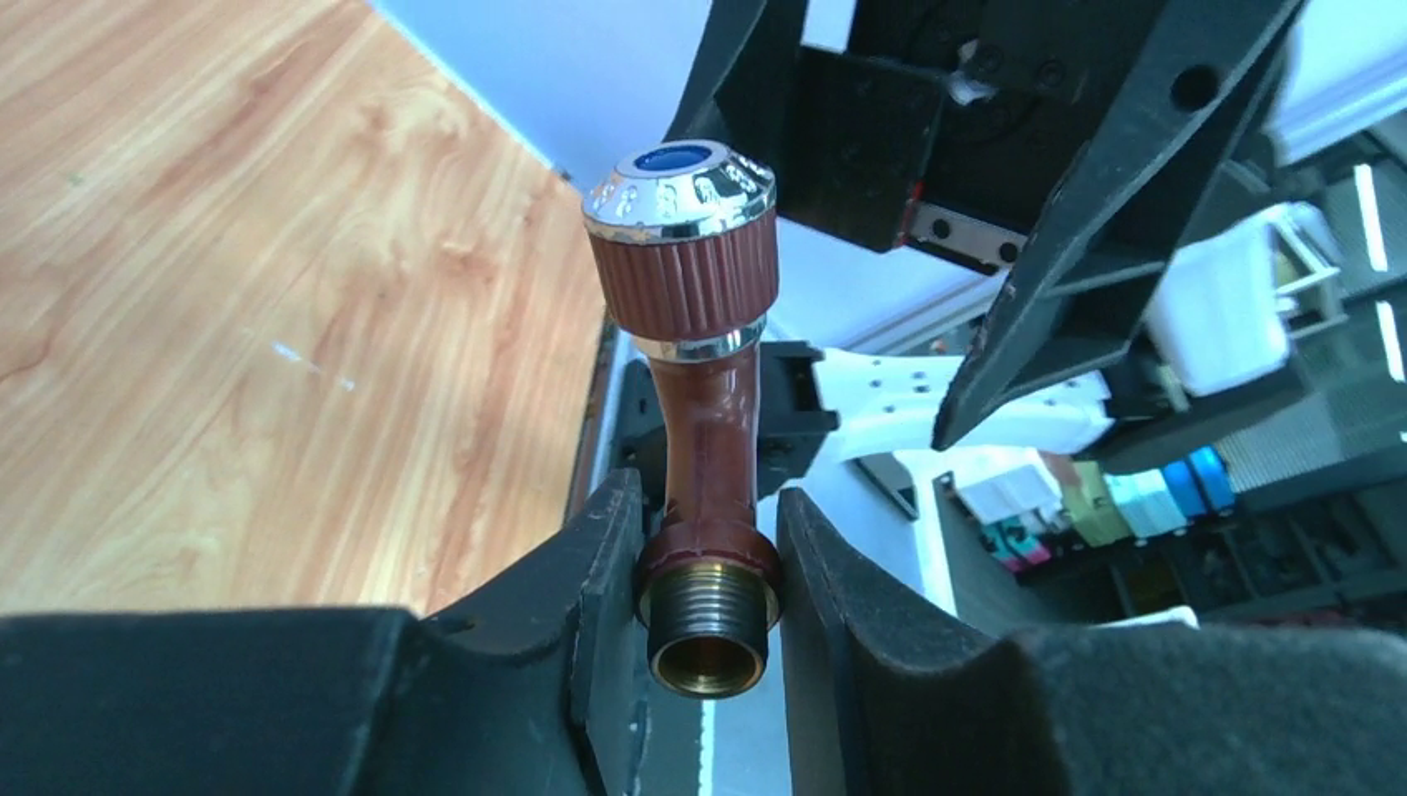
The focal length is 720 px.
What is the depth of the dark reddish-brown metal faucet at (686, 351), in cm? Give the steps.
Actual size: about 10.4 cm
Endpoints: (676, 141), (703, 696)
Apparent size = sqrt((703 - 676)^2 + (696 - 141)^2) = 556 px
Distance = focal length * actual size / apparent size = 720 * 10.4 / 556 = 13.5 cm
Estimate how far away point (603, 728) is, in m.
0.09
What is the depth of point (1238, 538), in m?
4.05
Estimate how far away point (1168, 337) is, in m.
0.39
